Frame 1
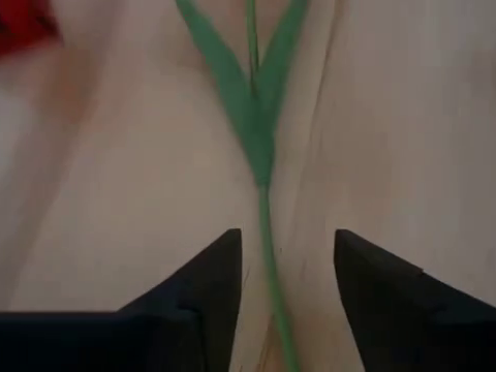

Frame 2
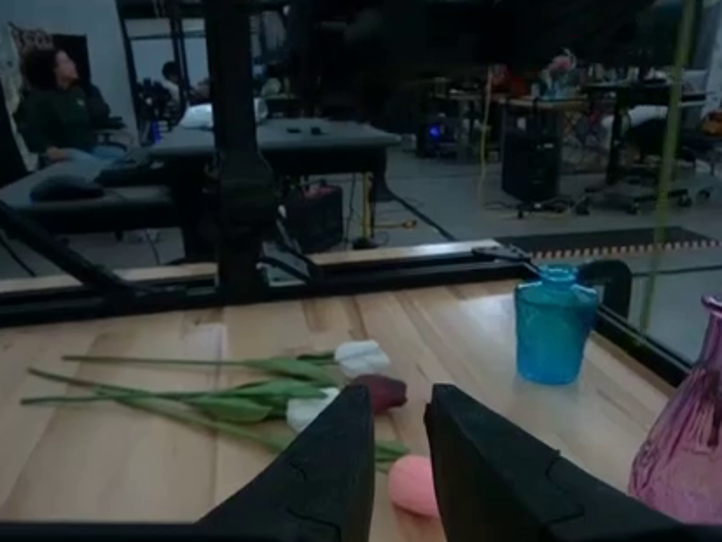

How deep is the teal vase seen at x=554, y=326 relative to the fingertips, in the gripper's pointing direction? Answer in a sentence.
The teal vase seen at x=554, y=326 is 13.4 in ahead.
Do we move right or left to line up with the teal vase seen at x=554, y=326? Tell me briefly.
Right, no doubt.
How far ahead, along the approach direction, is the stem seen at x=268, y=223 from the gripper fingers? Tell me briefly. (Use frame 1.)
Approx. 1.8 in.
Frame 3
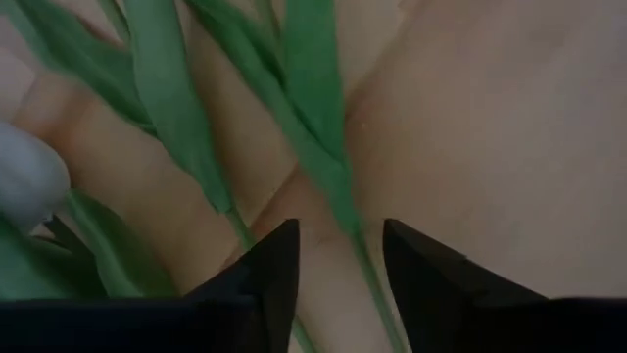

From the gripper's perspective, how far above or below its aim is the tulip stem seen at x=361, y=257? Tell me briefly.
0.6 in down.
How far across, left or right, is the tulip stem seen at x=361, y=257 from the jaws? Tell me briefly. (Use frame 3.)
0.3 in right or so.
